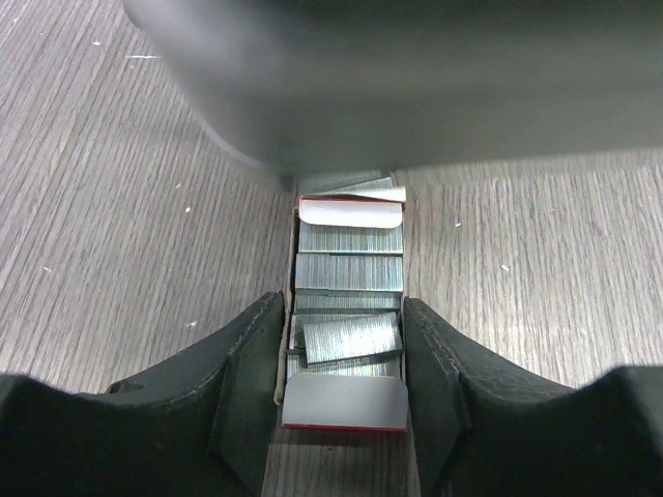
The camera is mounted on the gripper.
Prompt: From the camera, how far is point 10,33? Report lengths in meters. A rough figure will do. Digits only.
Response: 0.21

Prompt: What's the distance from my viewpoint to point 408,447? Report lengths in meters. A rough figure will do. Digits only.
Response: 0.13

Prompt: Find the depth of point 236,254. Report lengths in meters. A rough figure will do. Digits only.
Response: 0.16

Prompt: What's the depth to point 287,389? Report lengths in meters. A rough figure will do. Digits only.
Response: 0.13

Prompt: For this image, determine the depth of point 388,265. Report lengths in meters. A rough figure will do. Digits only.
Response: 0.15

Prompt: nearer the camera? point 272,370 or point 147,167
Response: point 272,370

Prompt: how far between point 388,265 and point 10,33
Report lengths in meters. A rough figure will do. Digits only.
Response: 0.21

